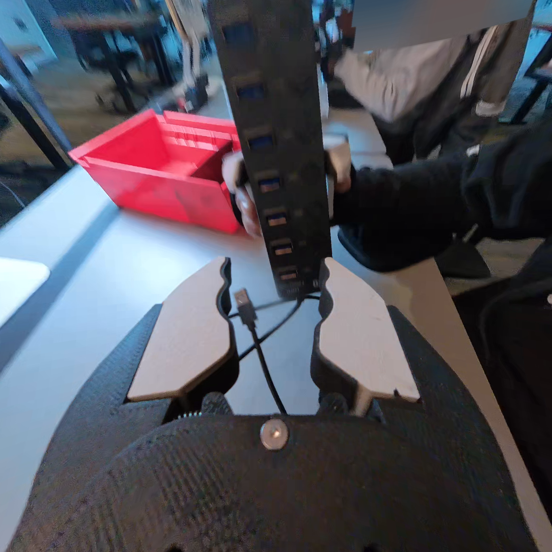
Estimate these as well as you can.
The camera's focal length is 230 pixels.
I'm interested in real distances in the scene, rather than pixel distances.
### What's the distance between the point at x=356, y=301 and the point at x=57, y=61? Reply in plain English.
Best guess: 6935mm.

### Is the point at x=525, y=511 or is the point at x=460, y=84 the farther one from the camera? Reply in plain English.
Farther: the point at x=460, y=84

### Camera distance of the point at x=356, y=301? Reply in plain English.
94mm from the camera.

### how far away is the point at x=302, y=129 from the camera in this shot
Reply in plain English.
126mm, roughly.

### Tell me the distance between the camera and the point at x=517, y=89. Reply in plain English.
Maybe 2746mm.

